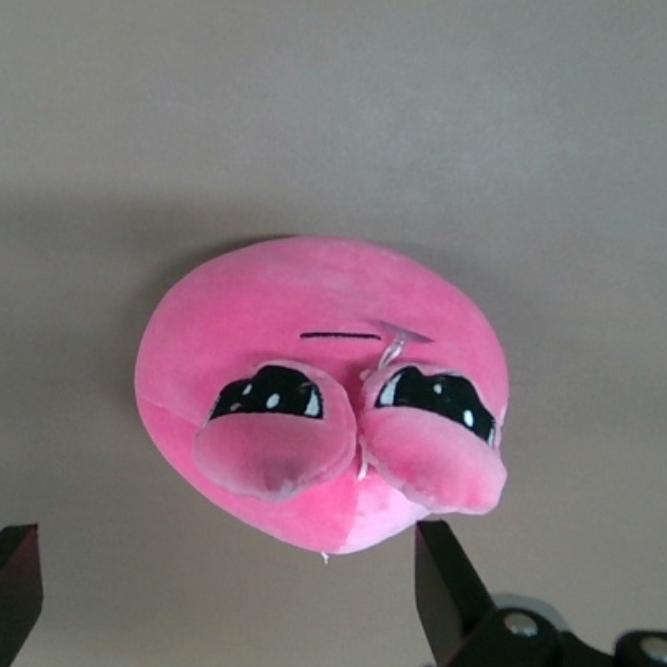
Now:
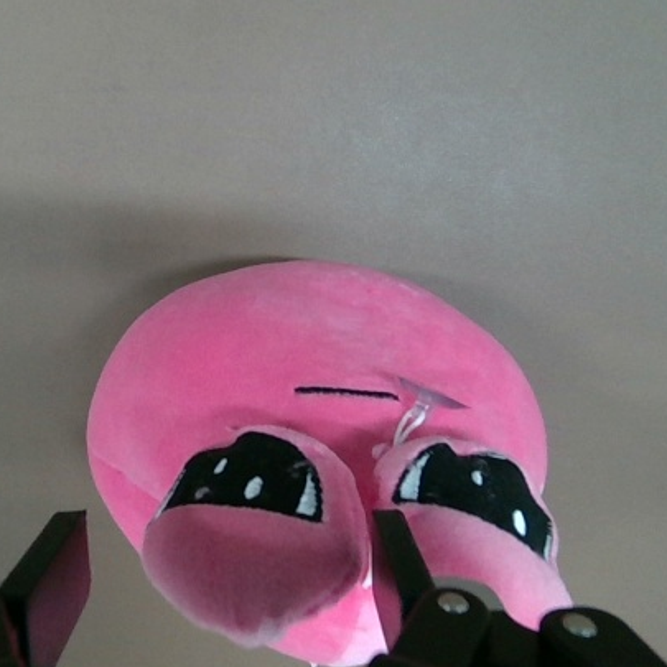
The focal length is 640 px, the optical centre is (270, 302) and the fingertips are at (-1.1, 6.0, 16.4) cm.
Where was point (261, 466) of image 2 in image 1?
[277, 387]
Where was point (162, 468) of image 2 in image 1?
[200, 401]
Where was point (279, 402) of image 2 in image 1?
[288, 345]
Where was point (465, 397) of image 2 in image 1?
[434, 336]
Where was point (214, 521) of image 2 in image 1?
[246, 423]
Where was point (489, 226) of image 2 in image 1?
[459, 200]
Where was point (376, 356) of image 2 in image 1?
[363, 307]
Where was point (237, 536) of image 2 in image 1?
[263, 431]
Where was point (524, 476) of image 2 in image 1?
[475, 388]
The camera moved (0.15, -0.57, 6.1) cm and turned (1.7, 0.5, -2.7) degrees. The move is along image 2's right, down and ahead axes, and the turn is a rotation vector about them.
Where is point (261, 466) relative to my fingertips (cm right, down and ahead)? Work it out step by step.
In image 1: (277, 387)
Lens distortion: small
With the camera's turn undone = (277, 387) rotated by (-1.7, -0.5, 2.7) degrees = (267, 407)
Parallax in y = 407 - 466 = -59 px
Pixels from centre = 407 - 302 = 105 px
Depth = (focal length * move down - pixels from centre * move ahead) / parallax = (640 * (-0.57) - 105 * 6.1) / (-59) = (-364.8 - 640.5) / (-59) = -1005.3 / (-59) = 17.0 cm
Right of the camera = (x - centre x) * depth / focal length = (261 - 270) * 17.0 / 640 = -0.2 cm
Down from the camera = (y - centre y) * depth / focal length = (466 - 302) * 17.0 / 640 = 4.4 cm
Offset = (right, down, depth) - fingertips = (-0.2, 4.4, 17.0) - (-1.1, 6.0, 16.4) = (0.9, -1.6, 0.6) cm
Would closing now pinch that exact spot? maybe
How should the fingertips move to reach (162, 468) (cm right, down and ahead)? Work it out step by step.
In image 1: (200, 401)
Lens distortion: small
With the camera's turn undone = (200, 401) rotated by (-1.7, -0.5, 2.7) degrees = (189, 417)
Parallax in y = 417 - 468 = -51 px
Pixels from centre = 417 - 302 = 115 px
Depth = (focal length * move down - pixels from centre * move ahead) / parallax = (640 * (-0.57) - 115 * 6.1) / (-51) = (-364.8 - 701.5) / (-51) = -1066.3 / (-51) = 20.9 cm
Right of the camera = (x - centre x) * depth / focal length = (162 - 270) * 20.9 / 640 = -3.5 cm
Down from the camera = (y - centre y) * depth / focal length = (468 - 302) * 20.9 / 640 = 5.4 cm
Offset = (right, down, depth) - fingertips = (-3.5, 5.4, 20.9) - (-1.1, 6.0, 16.4) = (-2.4, -0.6, 4.5) cm
Would closing now pinch that exact spot? no
